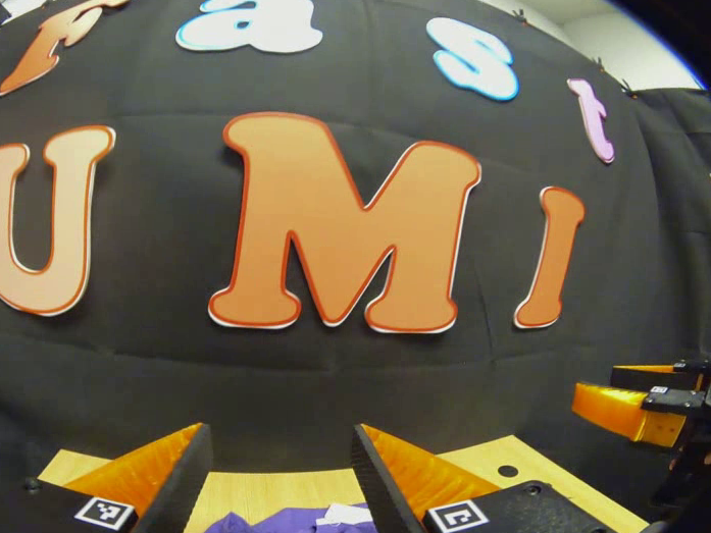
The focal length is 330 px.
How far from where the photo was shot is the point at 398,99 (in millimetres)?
445

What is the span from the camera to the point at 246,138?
0.386m

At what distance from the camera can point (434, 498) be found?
77 millimetres

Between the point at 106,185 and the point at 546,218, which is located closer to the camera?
the point at 106,185

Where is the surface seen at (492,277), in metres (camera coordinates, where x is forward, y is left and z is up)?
(0.544, -0.244, -0.018)

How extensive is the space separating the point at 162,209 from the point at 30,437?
627 mm

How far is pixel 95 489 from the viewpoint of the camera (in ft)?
0.178

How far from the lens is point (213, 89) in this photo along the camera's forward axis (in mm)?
366

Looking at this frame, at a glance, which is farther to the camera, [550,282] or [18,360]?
[550,282]

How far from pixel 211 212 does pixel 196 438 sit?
35.9 centimetres

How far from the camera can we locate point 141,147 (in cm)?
35.0

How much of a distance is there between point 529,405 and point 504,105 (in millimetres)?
772

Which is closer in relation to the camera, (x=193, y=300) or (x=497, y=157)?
(x=193, y=300)

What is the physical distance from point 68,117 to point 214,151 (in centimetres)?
25.8

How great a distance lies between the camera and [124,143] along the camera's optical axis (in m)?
0.340

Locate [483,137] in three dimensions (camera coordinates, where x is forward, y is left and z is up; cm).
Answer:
(49.8, -23.2, 25.4)

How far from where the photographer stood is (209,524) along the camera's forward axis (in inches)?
13.09

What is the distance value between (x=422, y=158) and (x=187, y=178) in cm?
33.6

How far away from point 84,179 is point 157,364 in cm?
34.1

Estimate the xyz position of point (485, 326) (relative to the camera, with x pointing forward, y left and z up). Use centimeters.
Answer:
(56.4, -24.4, -11.9)

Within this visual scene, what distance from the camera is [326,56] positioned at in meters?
0.403
